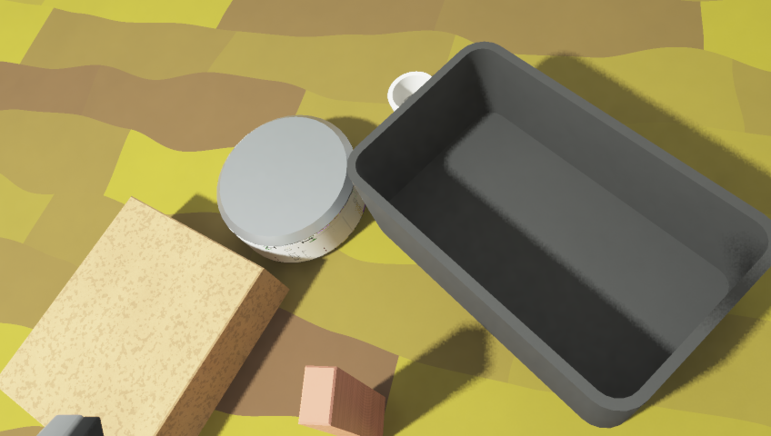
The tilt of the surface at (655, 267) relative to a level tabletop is 0°.
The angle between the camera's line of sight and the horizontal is 62°.
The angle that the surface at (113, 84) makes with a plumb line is 90°.
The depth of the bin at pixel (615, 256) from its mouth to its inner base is 5.9 centimetres.
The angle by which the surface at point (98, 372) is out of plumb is 90°.
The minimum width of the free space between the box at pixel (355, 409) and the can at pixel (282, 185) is 8.3 centimetres.
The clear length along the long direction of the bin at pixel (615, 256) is 16.4 centimetres.
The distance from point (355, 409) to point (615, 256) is 15.3 centimetres.
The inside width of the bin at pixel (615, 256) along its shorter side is 9.5 centimetres.
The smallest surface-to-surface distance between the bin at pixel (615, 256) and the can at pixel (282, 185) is 0.7 centimetres.
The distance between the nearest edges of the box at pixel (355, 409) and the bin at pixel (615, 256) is 6.2 centimetres.
